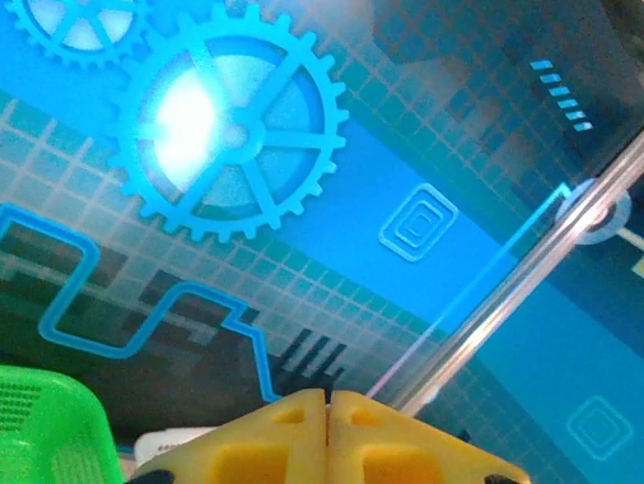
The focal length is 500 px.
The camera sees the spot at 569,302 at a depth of 85.1 cm.
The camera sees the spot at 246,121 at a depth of 57.6 cm.
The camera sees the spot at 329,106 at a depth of 60.8 cm.
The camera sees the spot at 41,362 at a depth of 63.2 cm.
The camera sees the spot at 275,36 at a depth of 53.7 cm.
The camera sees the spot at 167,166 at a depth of 56.6 cm.
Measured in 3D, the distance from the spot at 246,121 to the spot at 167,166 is 10.4 cm.
